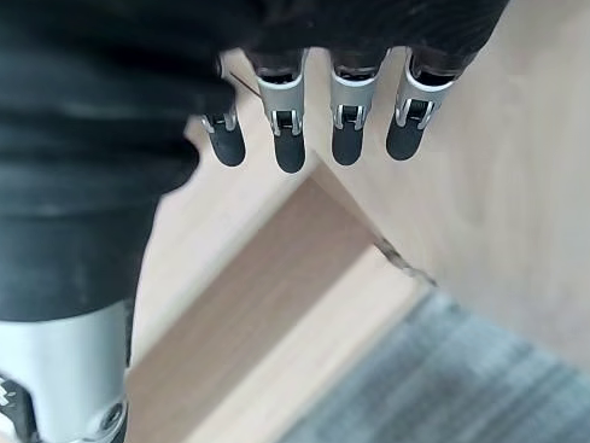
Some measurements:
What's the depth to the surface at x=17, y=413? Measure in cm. The surface at x=17, y=413 sits about 6.3 centimeters away.
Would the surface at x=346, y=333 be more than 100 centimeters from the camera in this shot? No.
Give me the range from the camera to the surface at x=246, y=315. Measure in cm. About 70.5 centimeters from the camera.
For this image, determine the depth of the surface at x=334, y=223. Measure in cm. About 68.8 centimeters from the camera.
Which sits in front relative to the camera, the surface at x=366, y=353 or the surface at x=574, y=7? The surface at x=574, y=7.
